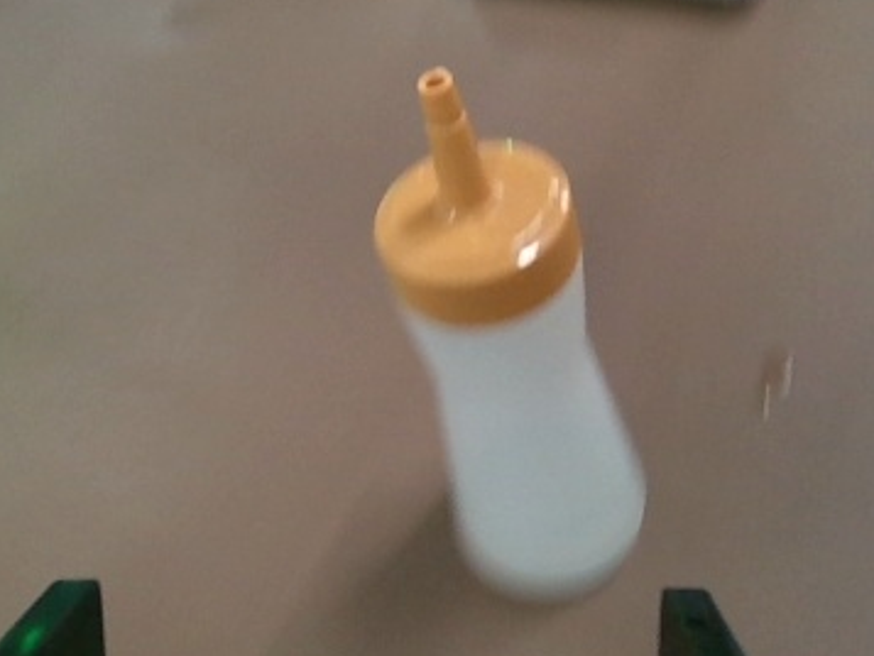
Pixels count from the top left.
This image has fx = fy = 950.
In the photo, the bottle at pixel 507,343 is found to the right of the gripper.
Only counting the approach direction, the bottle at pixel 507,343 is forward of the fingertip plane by 8.6 centimeters.
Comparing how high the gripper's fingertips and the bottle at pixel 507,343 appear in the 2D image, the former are lower.
